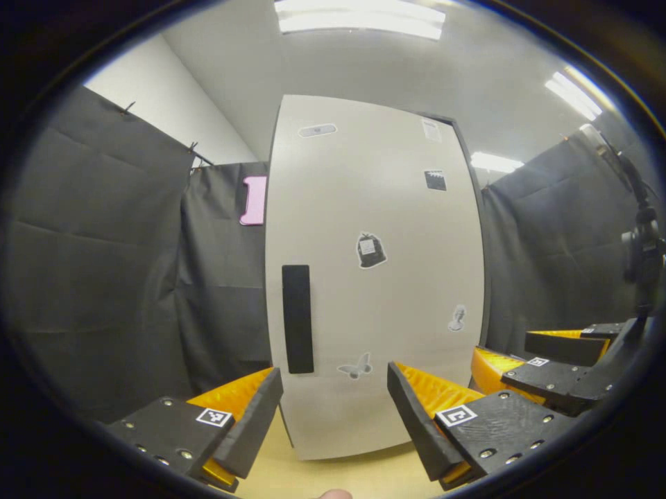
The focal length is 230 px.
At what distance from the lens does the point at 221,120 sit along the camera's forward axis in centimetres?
194.4

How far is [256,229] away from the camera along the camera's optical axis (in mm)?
1117

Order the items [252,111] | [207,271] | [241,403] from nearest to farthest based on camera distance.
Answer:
1. [241,403]
2. [207,271]
3. [252,111]

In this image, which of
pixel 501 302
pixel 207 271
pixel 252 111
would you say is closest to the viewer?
pixel 501 302

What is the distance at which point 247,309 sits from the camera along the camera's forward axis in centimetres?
96.5

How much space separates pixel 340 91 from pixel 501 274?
2.268m

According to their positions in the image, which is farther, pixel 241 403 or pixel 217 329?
pixel 217 329

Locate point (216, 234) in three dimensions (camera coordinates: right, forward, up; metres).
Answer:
(-0.614, 1.058, 0.092)

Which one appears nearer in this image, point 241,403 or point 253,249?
point 241,403

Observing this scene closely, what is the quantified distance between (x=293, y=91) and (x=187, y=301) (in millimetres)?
2309

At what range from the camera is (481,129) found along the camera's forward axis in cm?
182.3

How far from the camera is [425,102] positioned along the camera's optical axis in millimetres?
1695

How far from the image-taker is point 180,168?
1019 millimetres

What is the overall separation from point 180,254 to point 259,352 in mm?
702

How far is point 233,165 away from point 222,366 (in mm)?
1314

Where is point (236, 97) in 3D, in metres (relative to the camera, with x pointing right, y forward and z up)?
(-1.046, 1.691, 1.884)

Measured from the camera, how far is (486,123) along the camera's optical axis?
5.558ft

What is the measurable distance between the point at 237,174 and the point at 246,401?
1.376 metres

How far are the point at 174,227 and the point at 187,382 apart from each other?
0.939 m

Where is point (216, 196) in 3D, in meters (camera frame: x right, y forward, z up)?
(-0.673, 1.129, 0.352)

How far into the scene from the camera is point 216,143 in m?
1.919

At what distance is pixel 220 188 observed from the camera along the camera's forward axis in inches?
45.23
